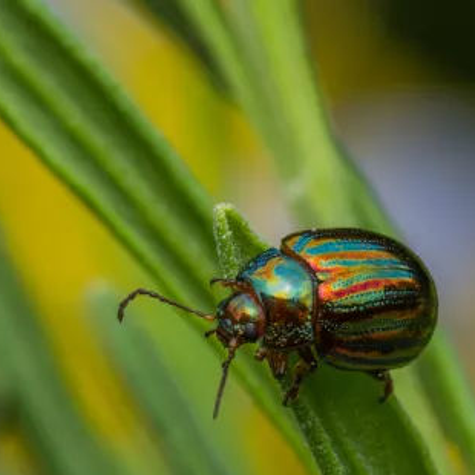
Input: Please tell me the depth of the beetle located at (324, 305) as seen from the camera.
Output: It's roughly 5.8 cm from the lens.
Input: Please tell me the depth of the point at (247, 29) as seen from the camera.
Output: It's roughly 5.1 cm from the lens.
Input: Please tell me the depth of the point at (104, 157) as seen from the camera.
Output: It's roughly 4.6 cm from the lens.
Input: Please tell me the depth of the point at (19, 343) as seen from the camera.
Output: It's roughly 5.8 cm from the lens.
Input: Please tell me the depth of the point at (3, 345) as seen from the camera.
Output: It's roughly 5.7 cm from the lens.
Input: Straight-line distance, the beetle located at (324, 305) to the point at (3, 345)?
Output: roughly 1.1 cm
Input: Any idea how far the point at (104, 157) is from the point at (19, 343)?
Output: Estimated: 1.4 cm.
